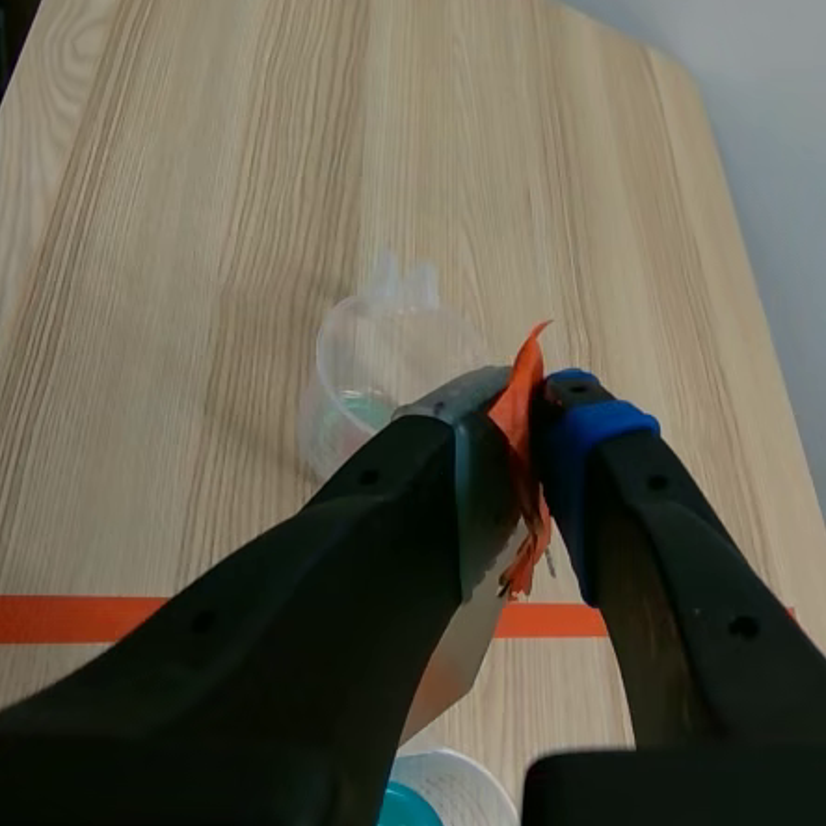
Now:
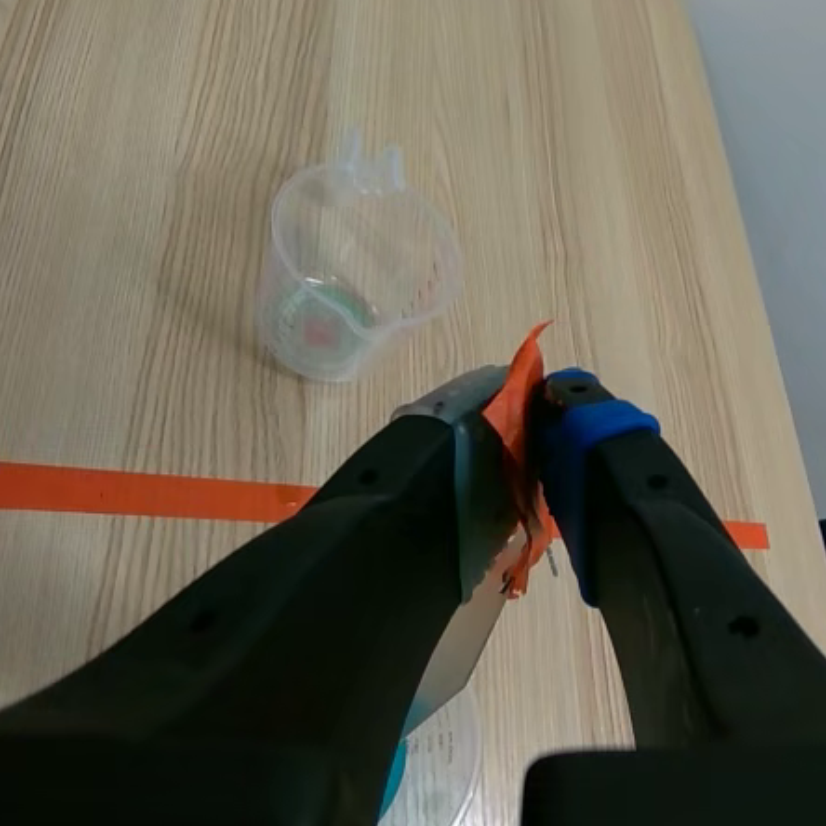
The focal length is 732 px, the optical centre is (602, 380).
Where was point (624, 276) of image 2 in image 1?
[647, 362]
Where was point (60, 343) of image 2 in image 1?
[115, 471]
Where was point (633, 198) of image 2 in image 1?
[653, 282]
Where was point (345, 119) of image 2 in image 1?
[376, 227]
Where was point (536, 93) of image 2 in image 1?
[556, 185]
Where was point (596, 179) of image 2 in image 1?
[616, 266]
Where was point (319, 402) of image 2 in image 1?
hidden
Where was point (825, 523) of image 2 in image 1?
out of view
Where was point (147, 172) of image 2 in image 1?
[193, 294]
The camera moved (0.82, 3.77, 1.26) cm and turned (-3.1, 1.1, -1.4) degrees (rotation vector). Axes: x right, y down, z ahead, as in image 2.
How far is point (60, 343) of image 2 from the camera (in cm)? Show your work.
In image 1: (115, 471)
Lens distortion: too large to triangulate
Depth ≈ 33.9 cm
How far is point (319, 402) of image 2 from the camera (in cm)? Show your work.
In image 1: hidden, so can't triangulate
Depth ≈ 39.7 cm
